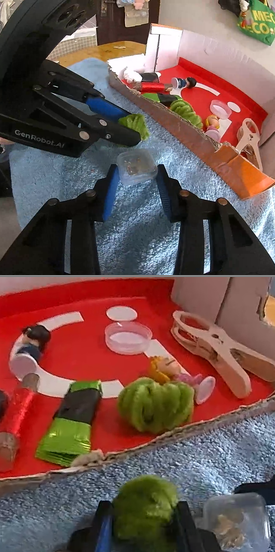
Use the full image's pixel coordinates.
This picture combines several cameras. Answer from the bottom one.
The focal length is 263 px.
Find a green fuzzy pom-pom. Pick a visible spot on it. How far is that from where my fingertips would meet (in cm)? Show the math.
Where the fingertips would meet: at (142, 509), depth ≈ 13.1 cm
Green fuzzy pom-pom: at (142, 522), depth ≈ 10.5 cm
Forward = object depth - fingertip depth = 10.5 - 13.1 = -2.6 cm
Right of the fingertips ≈ 0.0 cm
Down from the fingertips ≈ -0.1 cm
Distance = √(forward² + right² + down²) = √((-2.6)² + 0.0² + (-0.1)²) = 2.6 cm
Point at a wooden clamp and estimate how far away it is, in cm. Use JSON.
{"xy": [224, 351], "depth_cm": 19.6}
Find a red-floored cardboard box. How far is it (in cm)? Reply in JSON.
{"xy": [100, 462], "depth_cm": 10.0}
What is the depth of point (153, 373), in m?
0.183
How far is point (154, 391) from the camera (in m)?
0.140
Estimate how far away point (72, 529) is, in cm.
12.2
